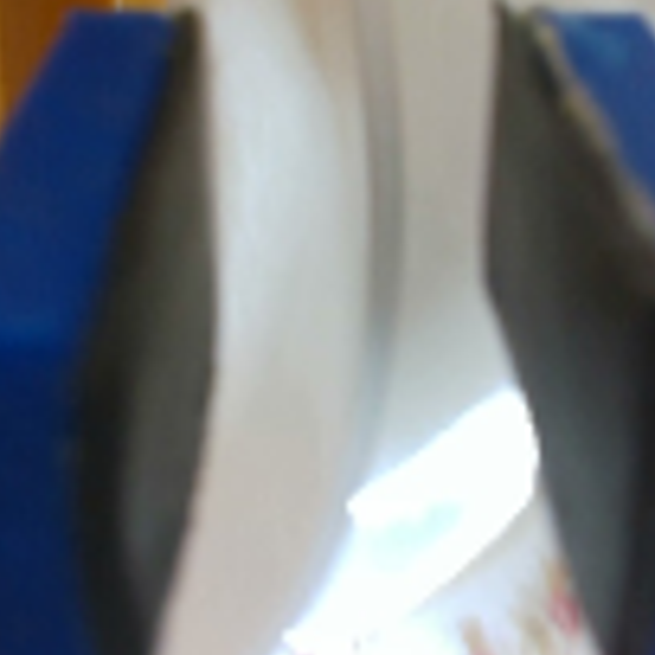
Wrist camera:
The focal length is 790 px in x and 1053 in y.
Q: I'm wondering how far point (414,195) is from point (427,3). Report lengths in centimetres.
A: approximately 2.2 cm
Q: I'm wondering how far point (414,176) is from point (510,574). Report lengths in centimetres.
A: approximately 6.1 cm
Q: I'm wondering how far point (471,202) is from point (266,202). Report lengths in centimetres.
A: approximately 3.2 cm
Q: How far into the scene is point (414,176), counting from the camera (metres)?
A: approximately 0.123 m
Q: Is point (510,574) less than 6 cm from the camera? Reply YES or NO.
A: NO
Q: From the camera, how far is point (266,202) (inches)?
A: approximately 5.0 in
